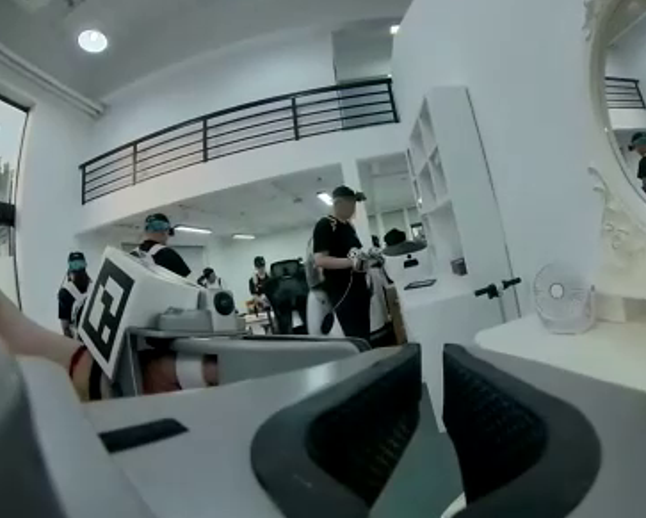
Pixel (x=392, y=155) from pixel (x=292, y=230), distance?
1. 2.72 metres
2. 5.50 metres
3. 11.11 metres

1.

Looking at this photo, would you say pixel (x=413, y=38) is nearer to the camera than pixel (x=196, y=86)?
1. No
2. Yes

2.

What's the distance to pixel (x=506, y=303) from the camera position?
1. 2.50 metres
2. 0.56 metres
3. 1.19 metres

3.

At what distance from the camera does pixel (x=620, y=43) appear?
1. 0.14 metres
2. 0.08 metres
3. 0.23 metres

3.

